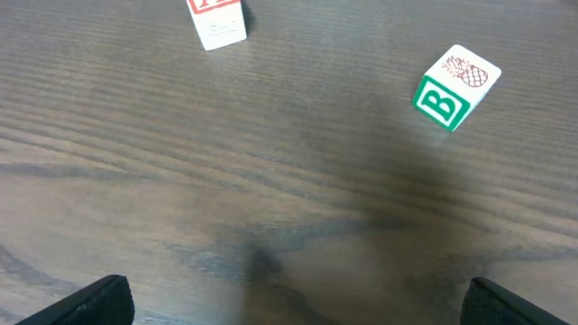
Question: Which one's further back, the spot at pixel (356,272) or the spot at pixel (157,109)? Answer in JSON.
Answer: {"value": "spot at pixel (157,109)"}

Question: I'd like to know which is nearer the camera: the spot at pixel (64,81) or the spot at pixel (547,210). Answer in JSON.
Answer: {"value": "spot at pixel (547,210)"}

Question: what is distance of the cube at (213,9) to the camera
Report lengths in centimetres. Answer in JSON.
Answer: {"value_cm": 22.3}

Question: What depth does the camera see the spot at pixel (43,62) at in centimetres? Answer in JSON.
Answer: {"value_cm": 24.8}

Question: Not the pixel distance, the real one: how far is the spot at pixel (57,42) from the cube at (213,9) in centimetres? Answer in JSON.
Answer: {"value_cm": 12.2}

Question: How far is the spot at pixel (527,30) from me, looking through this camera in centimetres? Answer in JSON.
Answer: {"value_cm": 24.5}

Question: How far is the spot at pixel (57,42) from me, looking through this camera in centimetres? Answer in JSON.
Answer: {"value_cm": 25.6}

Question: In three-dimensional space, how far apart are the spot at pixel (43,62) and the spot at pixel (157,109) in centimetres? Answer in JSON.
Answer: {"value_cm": 9.5}

